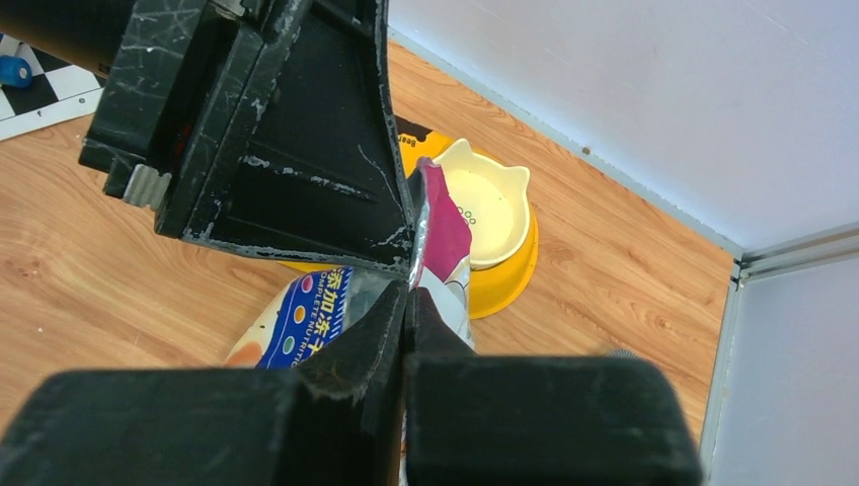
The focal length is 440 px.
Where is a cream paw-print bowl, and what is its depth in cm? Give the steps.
Pixel: (487, 186)
Opposite edges: (477, 153), (513, 254)
Size in the image = sqrt((513 - 477)**2 + (254 - 153)**2) = 107 px
Actual size ~ 11.6 cm
Distance = focal length * actual size / size in the image = 440 * 11.6 / 107 = 47.7 cm
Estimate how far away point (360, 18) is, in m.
0.102
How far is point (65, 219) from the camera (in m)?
0.391
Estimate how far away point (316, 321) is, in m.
0.262
